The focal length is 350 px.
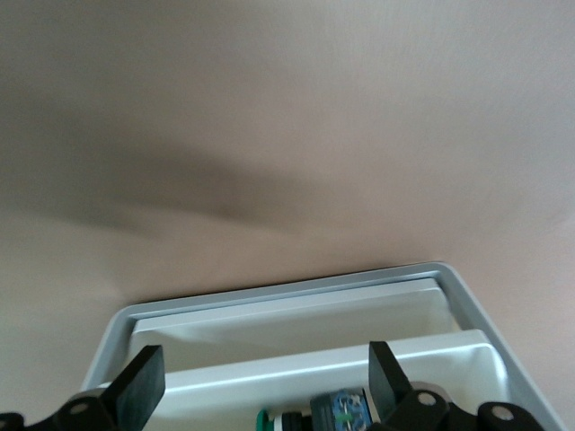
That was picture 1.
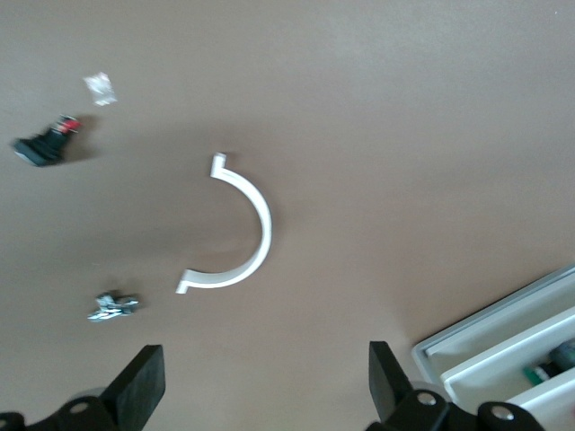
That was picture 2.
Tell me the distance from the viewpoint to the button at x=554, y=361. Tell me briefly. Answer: About 17.1 inches.
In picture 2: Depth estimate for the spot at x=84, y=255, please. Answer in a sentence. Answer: It's 18.0 inches away.
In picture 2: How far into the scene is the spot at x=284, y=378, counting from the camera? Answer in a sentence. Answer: The spot at x=284, y=378 sits about 21.7 inches away.
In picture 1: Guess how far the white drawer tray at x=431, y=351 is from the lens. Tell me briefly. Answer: Close to 8.3 inches.
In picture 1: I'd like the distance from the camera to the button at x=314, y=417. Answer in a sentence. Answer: It's 8.8 inches away.
